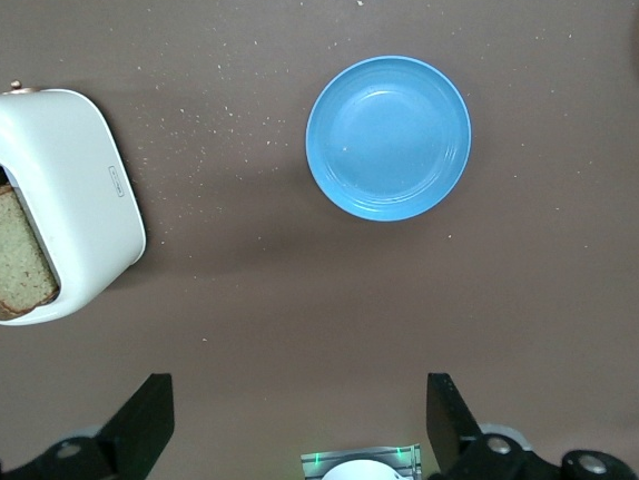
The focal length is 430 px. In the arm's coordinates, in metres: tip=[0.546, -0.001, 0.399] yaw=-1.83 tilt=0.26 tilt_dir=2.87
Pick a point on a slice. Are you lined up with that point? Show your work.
Slice: pixel (11, 281)
Where the gripper would land: (320, 162)
Error right in the picture ≈ -0.267 m
Error up in the picture ≈ -0.055 m
Picture right, in the arm's axes = (cos(yaw), sin(yaw)) = (cos(-1.83), sin(-1.83)) = (-0.256, -0.967)
Picture up, in the arm's axes = (-sin(yaw), cos(yaw)) = (0.967, -0.256)
Move = error right * picture right + error up * picture up = -0.267 * (-0.256, -0.967) + (-0.055) * (0.967, -0.256) = (0.015, 0.272) m
Target = tip + move = (0.546, -0.001) + (0.015, 0.272) = (0.561, 0.271) m
Length of the move = sqrt(0.015^2 + 0.272^2) = 0.272 m
Lined up (within 0.02 m)? 0.272 >= 0.02, so no
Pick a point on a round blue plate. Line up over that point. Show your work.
Round blue plate: pixel (387, 136)
Where the gripper would land: (320, 162)
Error right in the picture ≈ 0.084 m
Error up in the picture ≈ 0.028 m
Picture right, in the arm's axes = (cos(yaw), sin(yaw)) = (cos(-1.83), sin(-1.83)) = (-0.256, -0.967)
Picture up, in the arm's axes = (-sin(yaw), cos(yaw)) = (0.967, -0.256)
Move = error right * picture right + error up * picture up = 0.084 * (-0.256, -0.967) + 0.028 * (0.967, -0.256) = (0.006, -0.088) m
Target = tip + move = (0.546, -0.001) + (0.006, -0.088) = (0.552, -0.089) m
Length of the move = sqrt(0.006^2 + (-0.088)^2) = 0.088 m
Lined up before the move (within 0.02 m)? 0.088 >= 0.02, so no
